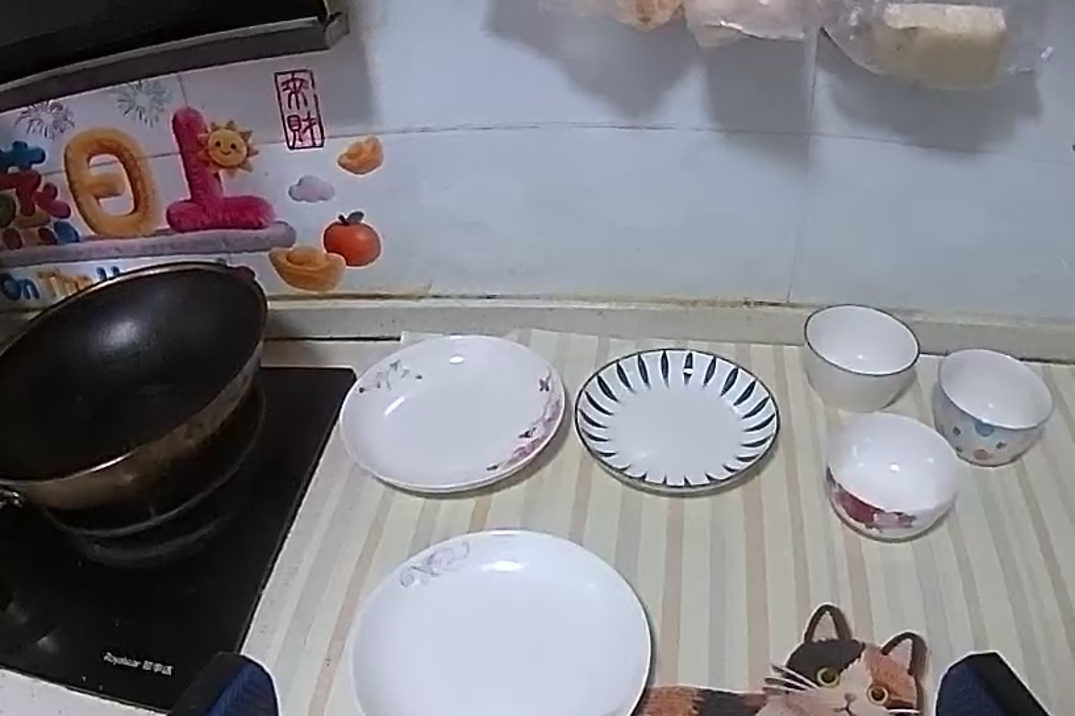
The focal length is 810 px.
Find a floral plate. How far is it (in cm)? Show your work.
Position in the image: (453, 408)
Endpoints: (341, 415), (565, 415)
Size in pixels = 565 − 341 = 224 px
Actual size ≈ 21.1 cm
Distance = focal length × actual size ÷ size in pixels = 810 × 21.1 ÷ 224 = 76.3 cm
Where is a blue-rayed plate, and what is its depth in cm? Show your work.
Position in the image: (674, 419)
Endpoints: (574, 420), (780, 420)
Size in pixels = 780 − 574 = 206 px
Actual size ≈ 18.7 cm
Distance = focal length × actual size ÷ size in pixels = 810 × 18.7 ÷ 206 = 73.5 cm
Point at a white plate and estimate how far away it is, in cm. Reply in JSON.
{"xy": [503, 657], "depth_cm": 56.1}
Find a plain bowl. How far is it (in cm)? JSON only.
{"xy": [862, 353], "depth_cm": 75.1}
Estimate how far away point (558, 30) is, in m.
0.626
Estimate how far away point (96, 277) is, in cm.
82.0
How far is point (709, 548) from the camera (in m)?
0.633
